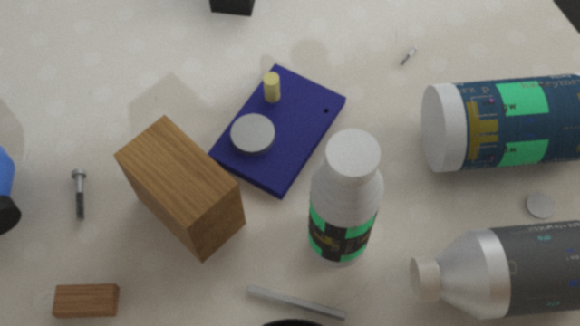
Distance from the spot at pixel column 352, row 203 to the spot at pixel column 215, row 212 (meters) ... 0.100
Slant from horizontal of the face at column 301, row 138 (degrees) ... 0
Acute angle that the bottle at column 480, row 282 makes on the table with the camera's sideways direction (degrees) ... 5
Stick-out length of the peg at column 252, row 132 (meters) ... 0.008
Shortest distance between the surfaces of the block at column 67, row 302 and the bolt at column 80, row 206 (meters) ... 0.052
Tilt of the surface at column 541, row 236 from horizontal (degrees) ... 27
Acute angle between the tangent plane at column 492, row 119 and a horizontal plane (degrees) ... 24
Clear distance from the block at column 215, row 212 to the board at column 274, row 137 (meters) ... 0.015
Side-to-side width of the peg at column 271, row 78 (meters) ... 0.013
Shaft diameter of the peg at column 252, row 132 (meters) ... 0.035
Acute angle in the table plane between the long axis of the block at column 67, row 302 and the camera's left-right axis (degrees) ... 2
